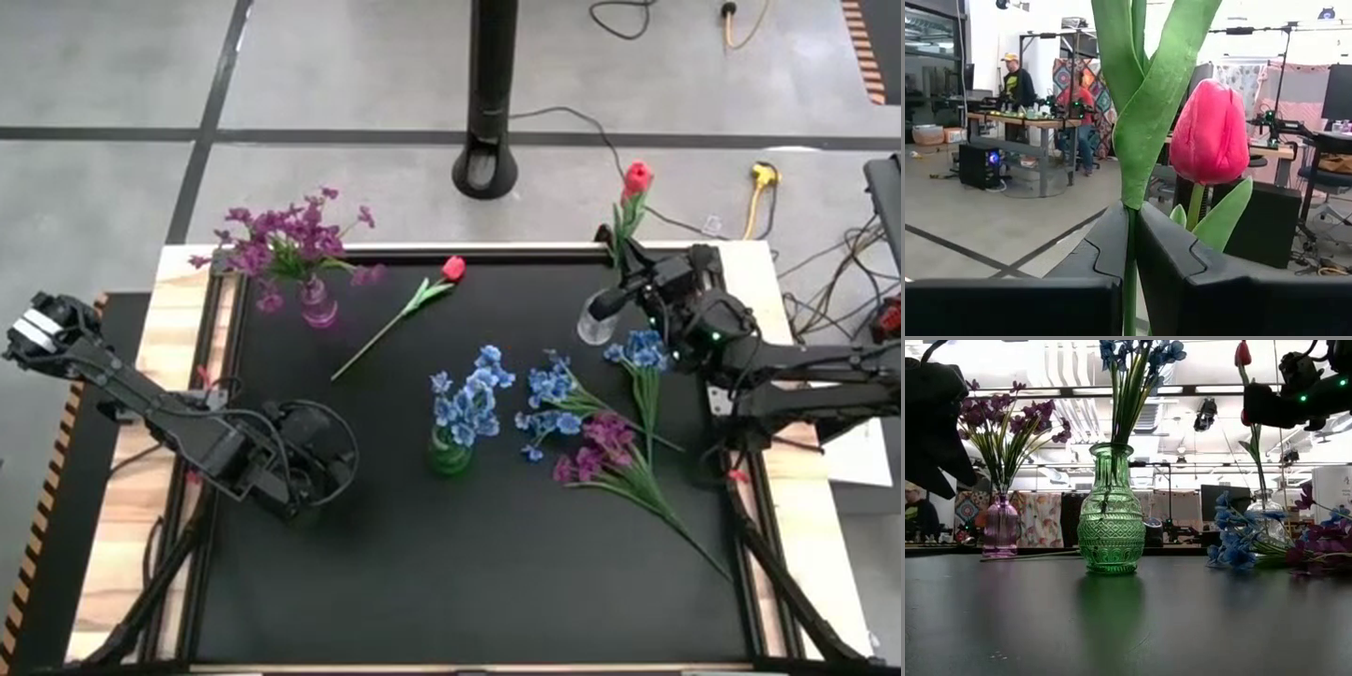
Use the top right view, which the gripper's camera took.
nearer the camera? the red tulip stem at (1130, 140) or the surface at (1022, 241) The red tulip stem at (1130, 140).
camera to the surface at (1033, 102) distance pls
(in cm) 390.8 cm.
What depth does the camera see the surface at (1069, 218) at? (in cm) 283.5 cm.
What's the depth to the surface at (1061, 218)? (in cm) 282.0 cm.
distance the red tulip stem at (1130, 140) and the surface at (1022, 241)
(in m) 2.436 m.
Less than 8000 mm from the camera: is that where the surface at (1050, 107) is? Yes.
